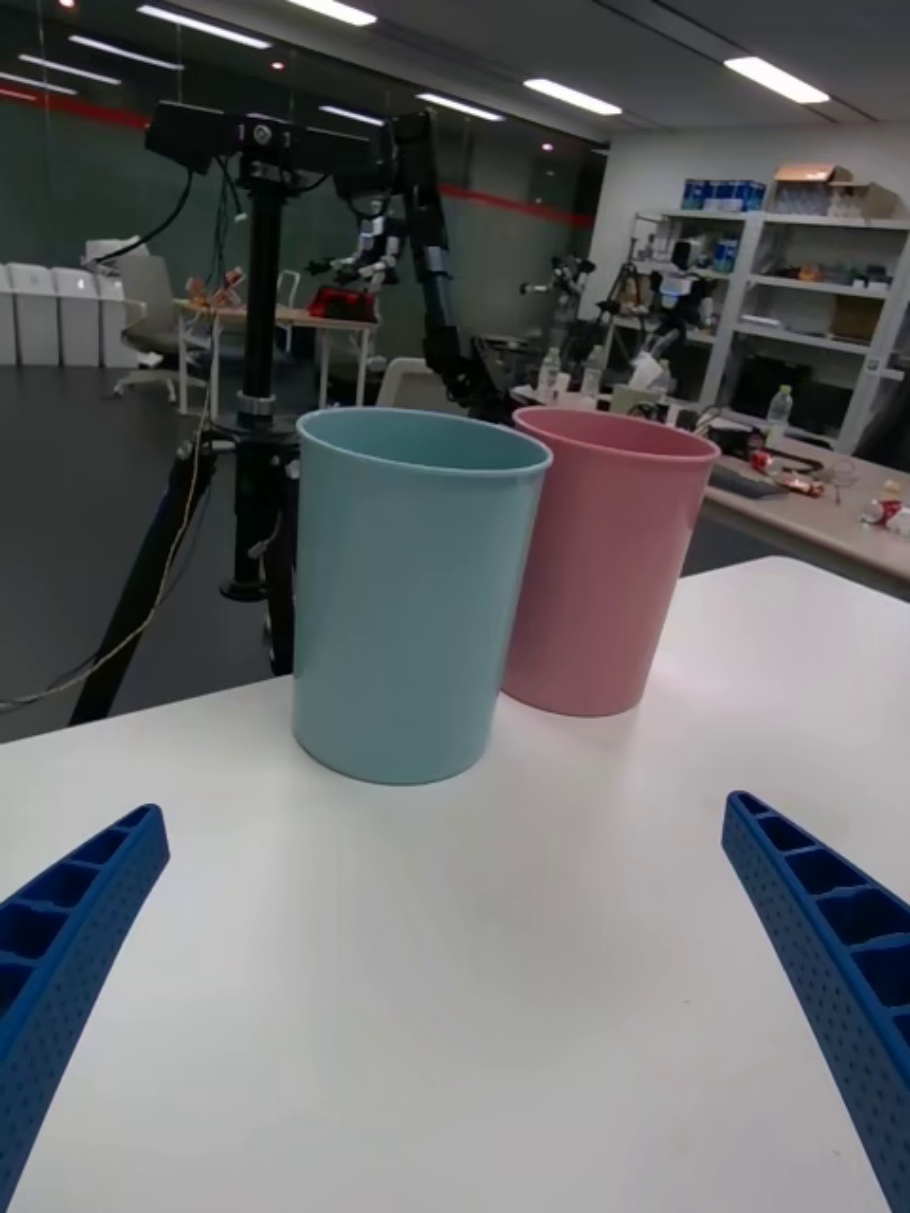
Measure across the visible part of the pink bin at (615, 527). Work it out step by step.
Physical size: about 26.3 cm
Edge pixels: (589, 715), (617, 417)
Size in the image = sqrt((617 - 589)^2 + (715 - 417)^2) = 299 px
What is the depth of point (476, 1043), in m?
0.342
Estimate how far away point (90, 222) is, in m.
6.027
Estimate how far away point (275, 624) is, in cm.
107.9
